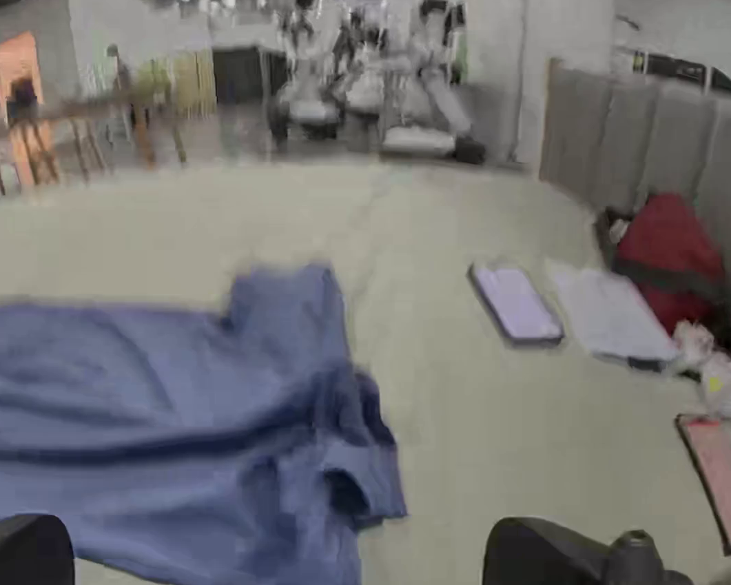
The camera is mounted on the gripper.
**What's the distance from my viewpoint to the spot at pixel column 463, row 559?**
~22.0 cm

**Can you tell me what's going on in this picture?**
A rumpled blue garment lies on a pale table with a phone and other items to the right, and some machinery stands in the blurry room behind.

**Find how much deeper the spot at pixel column 616, row 367 is than the shirt located at column 148, row 433 in this image.**
~14.7 cm

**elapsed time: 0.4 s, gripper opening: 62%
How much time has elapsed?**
The elapsed time is 0.4 s.

**What distance is there between the spot at pixel column 180, row 279 and the shirt located at column 148, row 433?**
~28.5 cm

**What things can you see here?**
Blue garment, phone, white sheet or packet, red bag-like item, table, machinery

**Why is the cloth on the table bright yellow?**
It isn't yellow; it's blue.

